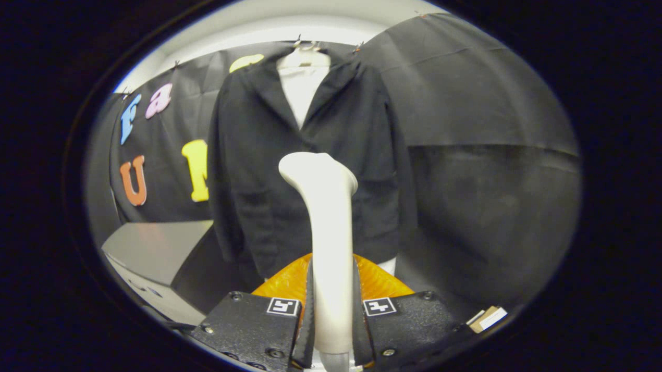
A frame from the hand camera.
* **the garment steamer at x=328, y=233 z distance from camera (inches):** 4.9
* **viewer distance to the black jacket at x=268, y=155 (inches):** 11.2
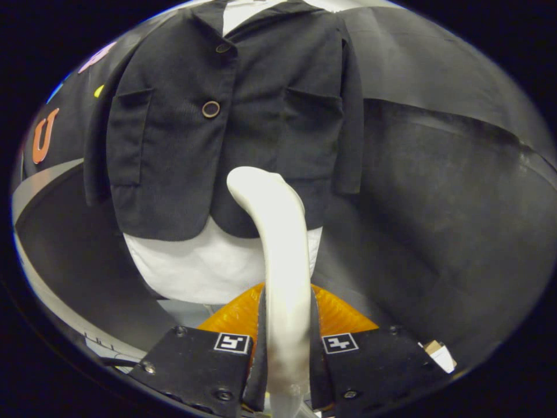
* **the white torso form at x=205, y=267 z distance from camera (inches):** 9.7
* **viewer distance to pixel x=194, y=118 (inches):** 7.2
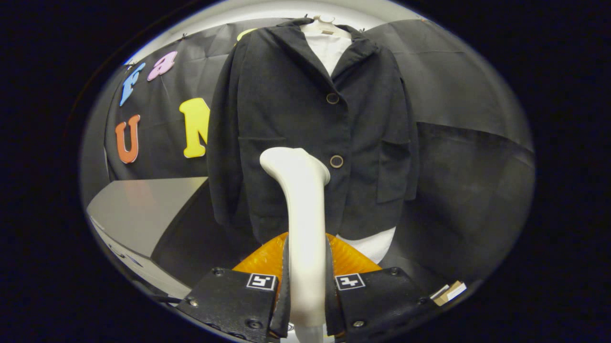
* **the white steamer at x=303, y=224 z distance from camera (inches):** 4.7
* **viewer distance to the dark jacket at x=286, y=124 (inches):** 9.4
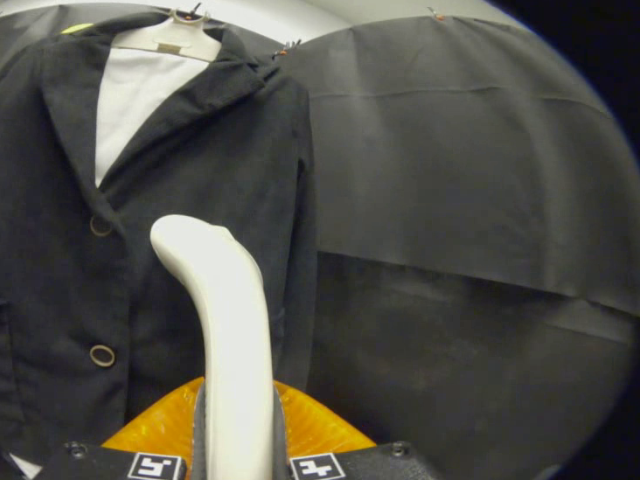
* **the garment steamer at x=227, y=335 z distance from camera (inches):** 4.6
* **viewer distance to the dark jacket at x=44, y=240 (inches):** 5.4
